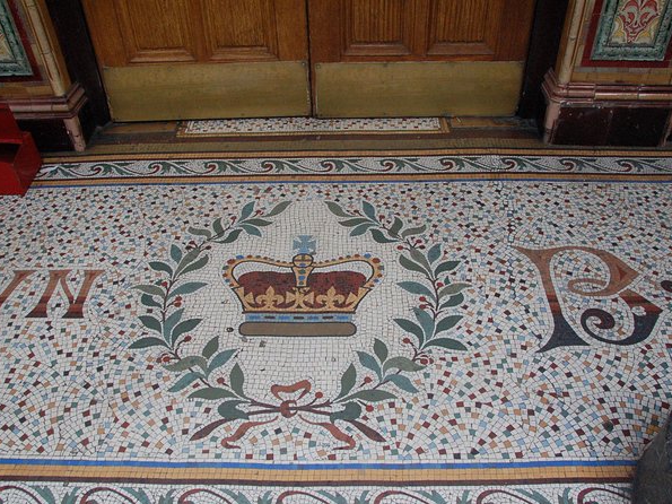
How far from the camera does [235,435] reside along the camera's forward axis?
169cm

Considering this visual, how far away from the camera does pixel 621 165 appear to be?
104 inches

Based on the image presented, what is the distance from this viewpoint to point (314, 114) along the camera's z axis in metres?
3.04

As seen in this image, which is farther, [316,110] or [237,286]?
[316,110]

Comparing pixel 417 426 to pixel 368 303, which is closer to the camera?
pixel 417 426

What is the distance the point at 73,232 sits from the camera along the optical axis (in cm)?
238

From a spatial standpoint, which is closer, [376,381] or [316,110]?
[376,381]

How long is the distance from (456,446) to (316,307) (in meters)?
0.65

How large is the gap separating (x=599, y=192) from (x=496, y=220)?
0.49 metres

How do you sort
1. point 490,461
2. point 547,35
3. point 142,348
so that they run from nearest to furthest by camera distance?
point 490,461 < point 142,348 < point 547,35

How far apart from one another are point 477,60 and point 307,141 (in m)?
0.88

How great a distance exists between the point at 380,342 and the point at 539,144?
4.61ft

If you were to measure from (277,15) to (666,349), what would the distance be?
2.06 m

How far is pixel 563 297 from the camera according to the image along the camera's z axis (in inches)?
80.5

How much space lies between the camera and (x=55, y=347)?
6.35 feet

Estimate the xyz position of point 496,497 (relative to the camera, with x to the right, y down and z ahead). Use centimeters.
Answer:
(40, 62, 154)

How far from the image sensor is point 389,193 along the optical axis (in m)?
2.51

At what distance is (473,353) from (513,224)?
68 cm

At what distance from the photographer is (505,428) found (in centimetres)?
168

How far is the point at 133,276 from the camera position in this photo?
217 cm

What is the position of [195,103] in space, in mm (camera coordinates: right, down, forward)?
(-683, -725, 3006)

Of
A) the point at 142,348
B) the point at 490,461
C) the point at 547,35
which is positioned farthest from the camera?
the point at 547,35

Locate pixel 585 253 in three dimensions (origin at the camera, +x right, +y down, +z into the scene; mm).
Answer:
(905, 6, 2208)
